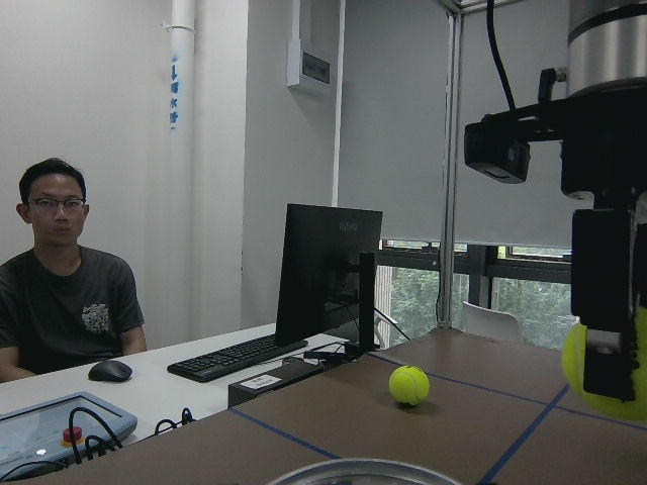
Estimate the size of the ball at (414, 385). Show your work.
Actual size ≈ 6.9 cm
Edge pixels: (388, 385), (429, 385)
Size in pixels = 429 - 388 = 41 px
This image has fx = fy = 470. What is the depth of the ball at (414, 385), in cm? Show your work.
Distance from the camera = focal length · actual size / size in pixels = 470 · 6.9 / 41 = 79.1 cm
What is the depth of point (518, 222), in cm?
228.6
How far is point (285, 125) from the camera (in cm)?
255.3
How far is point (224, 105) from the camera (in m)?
2.35
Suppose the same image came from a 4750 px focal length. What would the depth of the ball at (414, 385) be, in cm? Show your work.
Distance from the camera = focal length · actual size / size in pixels = 4750 · 6.9 / 41 = 799.4 cm
